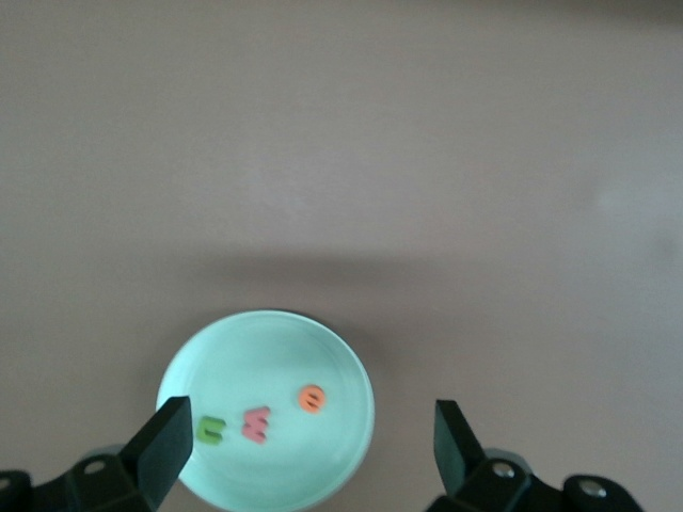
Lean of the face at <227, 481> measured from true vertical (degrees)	62 deg
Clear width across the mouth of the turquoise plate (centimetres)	18.5 cm
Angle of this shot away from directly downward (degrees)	6 deg
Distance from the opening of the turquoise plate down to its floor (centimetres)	2.2 cm
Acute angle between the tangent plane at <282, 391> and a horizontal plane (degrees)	0 deg
